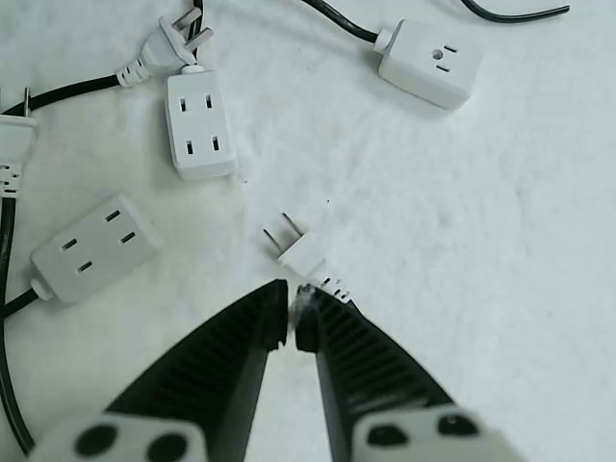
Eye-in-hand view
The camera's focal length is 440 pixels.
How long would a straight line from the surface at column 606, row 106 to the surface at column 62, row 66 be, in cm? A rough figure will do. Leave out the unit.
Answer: 30
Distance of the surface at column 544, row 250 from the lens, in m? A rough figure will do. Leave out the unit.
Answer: 0.23
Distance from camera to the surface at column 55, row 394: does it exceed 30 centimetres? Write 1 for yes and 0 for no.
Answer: 0
